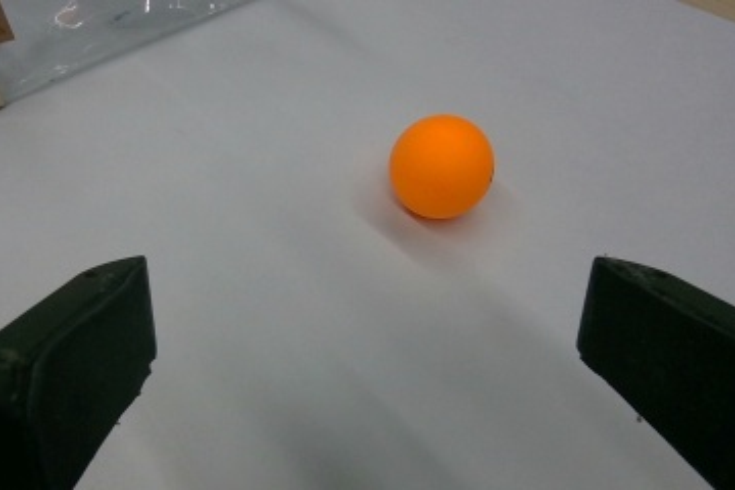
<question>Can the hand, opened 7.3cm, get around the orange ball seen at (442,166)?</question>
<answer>Yes.</answer>
